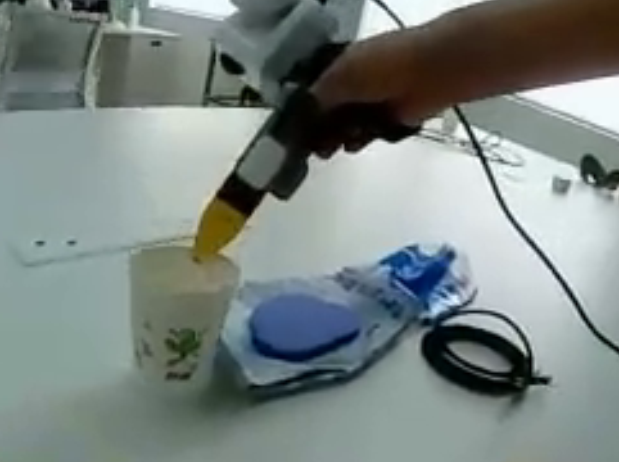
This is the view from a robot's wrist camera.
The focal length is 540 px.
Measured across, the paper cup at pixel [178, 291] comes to 5.5 cm.
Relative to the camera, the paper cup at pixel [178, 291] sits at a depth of 30.6 cm.
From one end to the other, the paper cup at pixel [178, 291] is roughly 8.6 cm.
